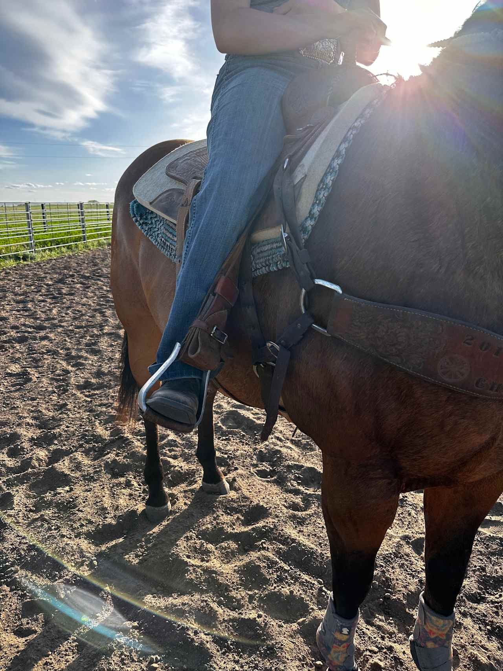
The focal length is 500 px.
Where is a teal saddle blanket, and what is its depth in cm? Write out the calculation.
Position in the image: (271, 246)
Endpoints: (160, 250), (381, 99)
Apparent span = √((381 - 160)² + (250 - 99)²) = 268 px
Real span ≈ 55.8 cm
Depth = focal length × real span / apparent span = 500 × 55.8 / 268 = 104.1 cm
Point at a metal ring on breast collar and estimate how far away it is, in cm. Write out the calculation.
Position in the image: (303, 300)
Endpoints: (314, 330), (322, 280)
Apparent span = √((322 - 314)² + (330 - 280)²) = 51 px
Real span ≈ 9.3 cm
Depth = focal length × real span / apparent span = 500 × 9.3 / 51 = 91.2 cm
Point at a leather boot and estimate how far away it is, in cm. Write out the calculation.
Position in the image: (177, 400)
Endpoints: (147, 405), (199, 396)
Apparent span = √((199 - 147)² + (405 - 396)²) = 53 px
Real span ≈ 11.3 cm
Depth = focal length × real span / apparent span = 500 × 11.3 / 53 = 106.6 cm
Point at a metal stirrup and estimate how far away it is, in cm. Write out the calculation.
Position in the image: (160, 375)
Endpoints: (147, 380), (207, 390)
Apparent span = √((207 - 147)² + (390 - 380)²) = 61 px
Real span ≈ 13.4 cm
Depth = focal length × real span / apparent span = 500 × 13.4 / 61 = 109.8 cm
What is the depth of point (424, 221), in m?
0.864
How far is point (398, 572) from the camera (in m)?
1.557
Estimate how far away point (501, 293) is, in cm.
83.8
